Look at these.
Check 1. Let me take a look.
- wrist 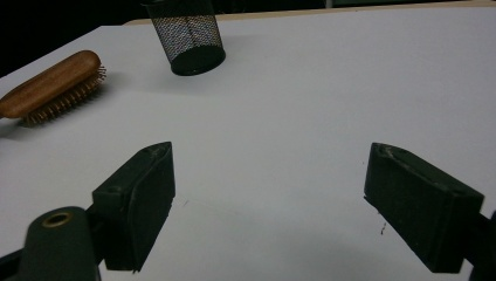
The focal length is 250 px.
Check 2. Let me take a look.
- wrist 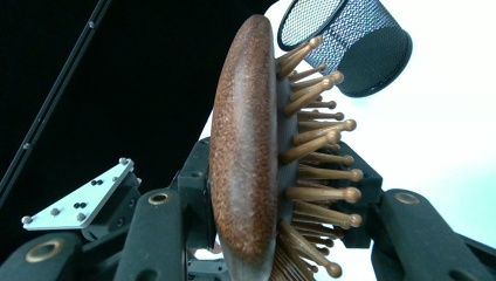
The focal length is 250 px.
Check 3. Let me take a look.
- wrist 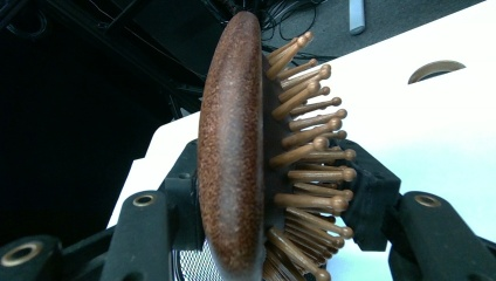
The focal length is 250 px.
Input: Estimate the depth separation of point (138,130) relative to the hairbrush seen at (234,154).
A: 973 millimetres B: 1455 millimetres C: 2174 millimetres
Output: B
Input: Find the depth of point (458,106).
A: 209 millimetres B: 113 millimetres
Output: A
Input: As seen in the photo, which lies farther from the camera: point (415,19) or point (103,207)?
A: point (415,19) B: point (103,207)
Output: B
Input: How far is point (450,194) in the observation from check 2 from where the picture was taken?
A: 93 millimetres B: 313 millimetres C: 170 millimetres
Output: C
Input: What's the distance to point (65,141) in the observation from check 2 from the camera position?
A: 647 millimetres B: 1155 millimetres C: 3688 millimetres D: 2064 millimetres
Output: B
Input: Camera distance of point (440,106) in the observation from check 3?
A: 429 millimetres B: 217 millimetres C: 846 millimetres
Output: B
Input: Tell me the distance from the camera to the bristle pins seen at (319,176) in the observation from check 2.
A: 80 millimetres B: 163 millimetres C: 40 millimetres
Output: A
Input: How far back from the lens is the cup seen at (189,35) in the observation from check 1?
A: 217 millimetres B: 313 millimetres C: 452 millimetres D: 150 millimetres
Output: B
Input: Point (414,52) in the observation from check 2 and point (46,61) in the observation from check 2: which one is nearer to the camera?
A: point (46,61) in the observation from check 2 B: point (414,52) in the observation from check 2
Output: B
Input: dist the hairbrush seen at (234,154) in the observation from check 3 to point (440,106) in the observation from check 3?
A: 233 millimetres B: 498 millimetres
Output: A
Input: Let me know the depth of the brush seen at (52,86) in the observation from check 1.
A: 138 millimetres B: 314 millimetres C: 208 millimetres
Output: B
